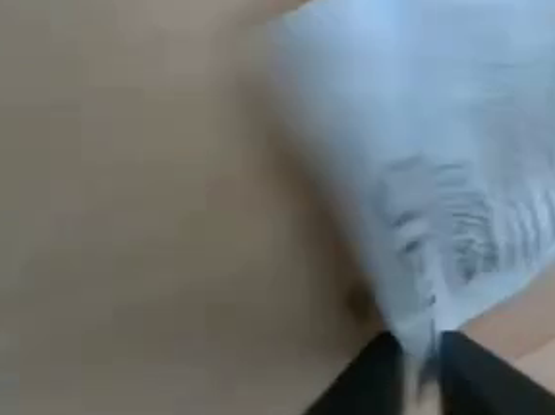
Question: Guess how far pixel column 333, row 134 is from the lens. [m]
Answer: 0.090 m.

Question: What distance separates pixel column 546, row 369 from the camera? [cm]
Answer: 13.6 cm.

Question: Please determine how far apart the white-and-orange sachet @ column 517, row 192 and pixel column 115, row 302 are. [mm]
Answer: 66 mm.

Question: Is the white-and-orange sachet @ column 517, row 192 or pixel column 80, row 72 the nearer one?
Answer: Pixel column 80, row 72.

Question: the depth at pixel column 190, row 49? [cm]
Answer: 8.2 cm.

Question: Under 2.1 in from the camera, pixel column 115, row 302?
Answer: No.

